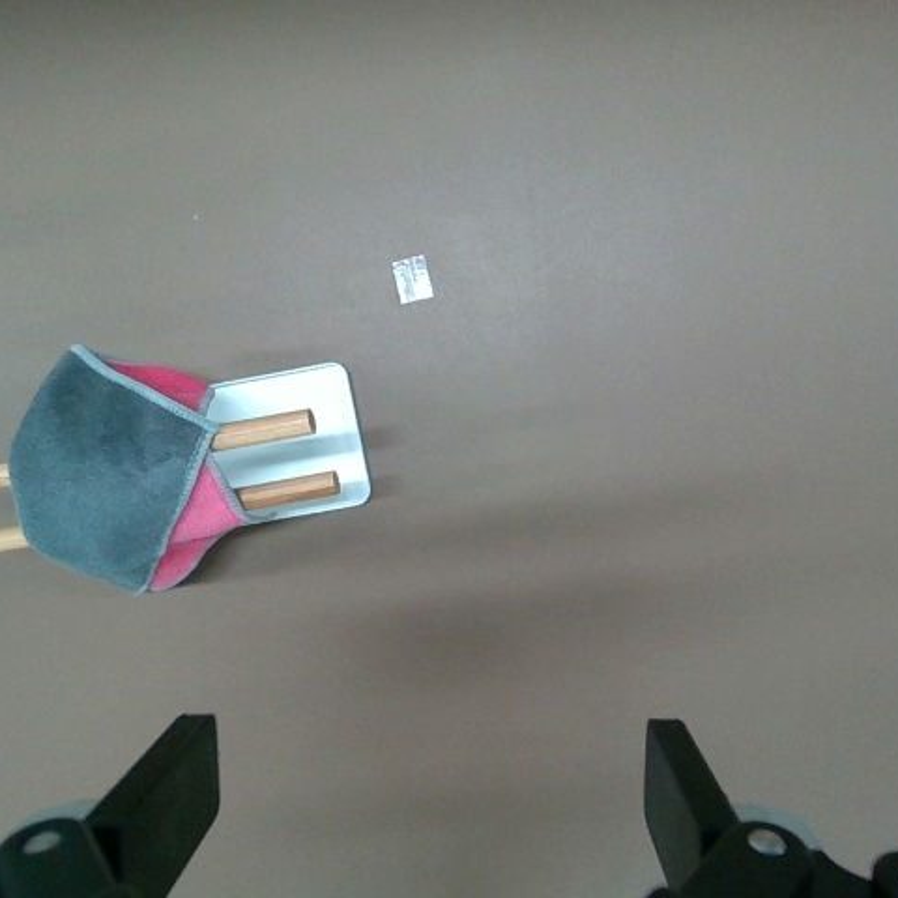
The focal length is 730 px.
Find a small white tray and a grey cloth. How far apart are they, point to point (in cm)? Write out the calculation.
Small white tray: pixel (318, 388), depth ≈ 52.7 cm
Grey cloth: pixel (107, 457), depth ≈ 40.9 cm
Gap in the image plane ≈ 10.7 cm
Depth gap = 52.7 − 40.9 = 11.8 cm
Distance = √(gap in the image plane² + depth gap²) = √(10.7² + 11.8²) = 15.9 cm
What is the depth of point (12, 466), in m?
0.417
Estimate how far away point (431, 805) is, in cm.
56.4
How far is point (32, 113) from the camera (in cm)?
51.4
